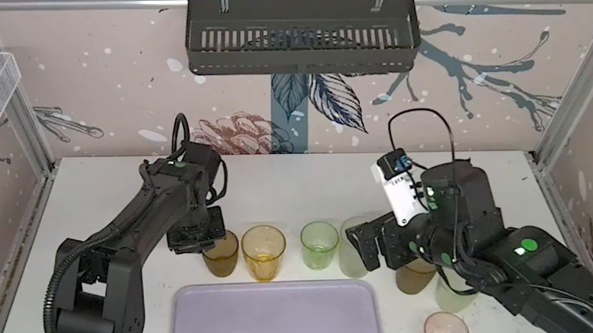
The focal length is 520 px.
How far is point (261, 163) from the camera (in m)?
1.260
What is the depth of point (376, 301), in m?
0.984
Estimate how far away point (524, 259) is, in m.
0.519
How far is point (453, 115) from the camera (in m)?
1.193
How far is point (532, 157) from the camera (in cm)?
126.0
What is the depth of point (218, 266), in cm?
101.4
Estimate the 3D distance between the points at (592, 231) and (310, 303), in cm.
62.2
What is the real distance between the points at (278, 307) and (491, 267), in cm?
52.3
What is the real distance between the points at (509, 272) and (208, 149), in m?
0.491
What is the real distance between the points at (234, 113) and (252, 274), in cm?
38.6
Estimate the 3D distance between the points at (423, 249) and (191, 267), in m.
0.543
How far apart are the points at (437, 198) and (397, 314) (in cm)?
45.6
